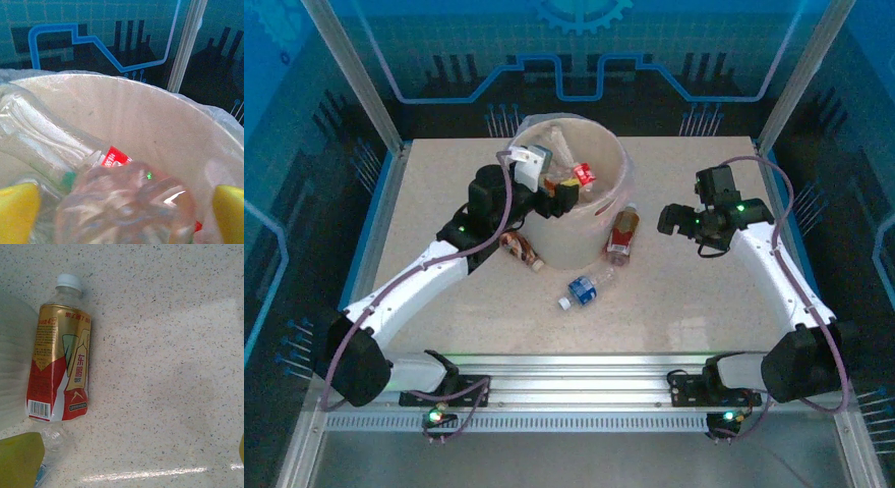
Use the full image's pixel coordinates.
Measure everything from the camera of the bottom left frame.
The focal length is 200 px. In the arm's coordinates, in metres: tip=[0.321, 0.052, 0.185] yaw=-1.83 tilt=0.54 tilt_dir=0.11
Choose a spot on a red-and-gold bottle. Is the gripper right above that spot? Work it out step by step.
Red-and-gold bottle: at (61, 366)
Where the gripper would land: (168, 399)
Gap right in the picture ≈ -0.116 m
Gap up in the picture ≈ 0.043 m
Picture right, in the arm's axes = (cos(yaw), sin(yaw)) = (cos(-1.83), sin(-1.83)) = (-0.256, -0.967)
Picture up, in the arm's axes = (-sin(yaw), cos(yaw)) = (0.967, -0.256)
Move = gap right · picture right + gap up · picture up = -0.116 · (-0.256, -0.967) + 0.043 · (0.967, -0.256) = (0.071, 0.101) m
Goal = tip + move = (0.321, 0.052) + (0.071, 0.101) = (0.392, 0.153) m
Length of the move = √(0.071² + 0.101²) = 0.123 m
Lined up (within 0.02 m)? 0.123 ≥ 0.02, so no
